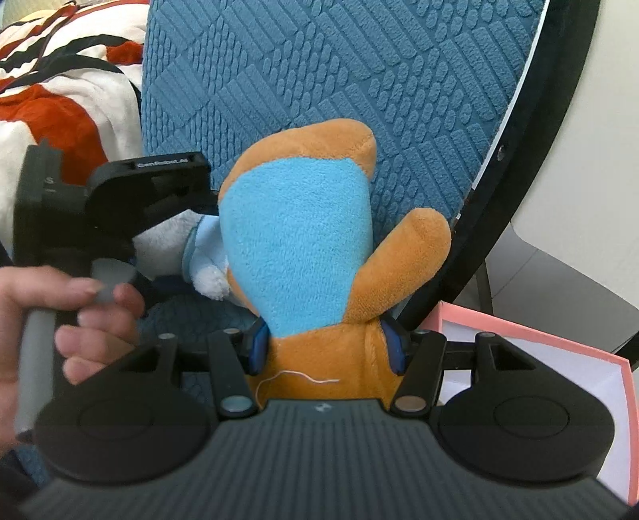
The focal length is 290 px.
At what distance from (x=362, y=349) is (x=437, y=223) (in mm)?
53

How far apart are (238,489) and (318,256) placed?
3.30 inches

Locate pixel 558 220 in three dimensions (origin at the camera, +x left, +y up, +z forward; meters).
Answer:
(-0.188, 0.021, 0.182)

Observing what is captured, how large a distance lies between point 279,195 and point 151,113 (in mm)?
266

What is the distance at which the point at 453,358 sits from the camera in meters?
0.09

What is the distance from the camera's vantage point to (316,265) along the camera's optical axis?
0.356 feet

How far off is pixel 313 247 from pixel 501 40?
0.20 m

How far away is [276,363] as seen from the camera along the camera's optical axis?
0.10 meters

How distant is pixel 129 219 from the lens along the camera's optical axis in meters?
0.15

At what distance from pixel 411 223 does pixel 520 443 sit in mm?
75

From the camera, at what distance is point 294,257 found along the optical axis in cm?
10.9

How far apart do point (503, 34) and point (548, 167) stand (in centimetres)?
10.5

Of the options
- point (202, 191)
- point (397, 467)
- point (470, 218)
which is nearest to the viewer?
point (397, 467)

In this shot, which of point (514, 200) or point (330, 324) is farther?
point (514, 200)

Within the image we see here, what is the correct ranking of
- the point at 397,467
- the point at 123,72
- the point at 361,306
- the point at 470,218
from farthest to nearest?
the point at 123,72 → the point at 470,218 → the point at 361,306 → the point at 397,467

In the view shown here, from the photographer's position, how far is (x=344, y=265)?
0.11 meters

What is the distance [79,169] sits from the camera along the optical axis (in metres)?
0.27

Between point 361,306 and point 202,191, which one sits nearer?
point 361,306

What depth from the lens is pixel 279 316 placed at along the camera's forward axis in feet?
0.36

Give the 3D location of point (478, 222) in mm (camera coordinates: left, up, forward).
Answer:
(-121, 19, 207)

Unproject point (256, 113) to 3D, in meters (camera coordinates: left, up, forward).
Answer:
(0.061, 0.122, 0.248)

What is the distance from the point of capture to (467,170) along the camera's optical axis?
0.708 ft

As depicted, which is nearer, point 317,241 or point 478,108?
point 317,241
